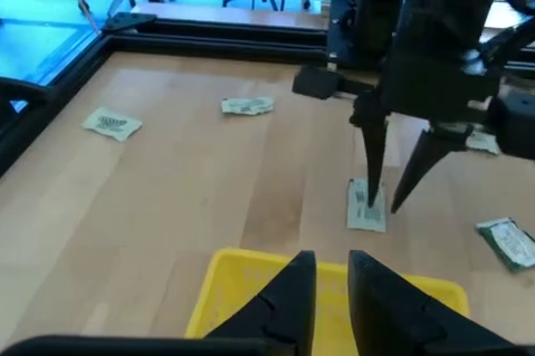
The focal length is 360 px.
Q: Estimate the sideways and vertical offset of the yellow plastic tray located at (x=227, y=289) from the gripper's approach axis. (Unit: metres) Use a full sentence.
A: The gripper should go 0.050 metres to the left and 0.076 metres down.
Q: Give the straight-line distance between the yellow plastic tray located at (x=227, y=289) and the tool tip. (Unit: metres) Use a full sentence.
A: The straight-line distance between the gripper tips and the yellow plastic tray located at (x=227, y=289) is 0.139 metres.
